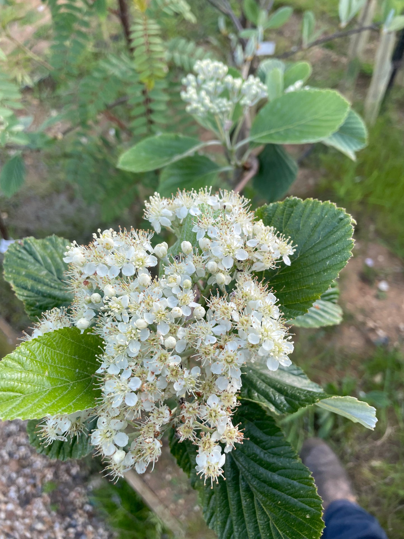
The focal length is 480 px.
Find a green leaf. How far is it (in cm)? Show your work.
Pixel: (311, 251)
Edges: (298, 315), (315, 200)
Span in the image = sqrt((315 - 298)^2 + (315 - 200)^2) = 116 px
True span: about 5.6 cm
Distance from the camera = focal length * true span / span in the image = 480 * 5.6 / 116 = 23.2 cm
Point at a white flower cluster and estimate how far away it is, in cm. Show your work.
Pixel: (177, 327)
Edges: (139, 472), (212, 196)
Span in the image = sqrt((212 - 139)^2 + (472 - 196)^2) = 285 px
True span: about 12.2 cm
Distance from the camera = focal length * true span / span in the image = 480 * 12.2 / 285 = 20.5 cm
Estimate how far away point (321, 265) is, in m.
0.227
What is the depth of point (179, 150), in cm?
33.6
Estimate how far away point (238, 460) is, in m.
0.233
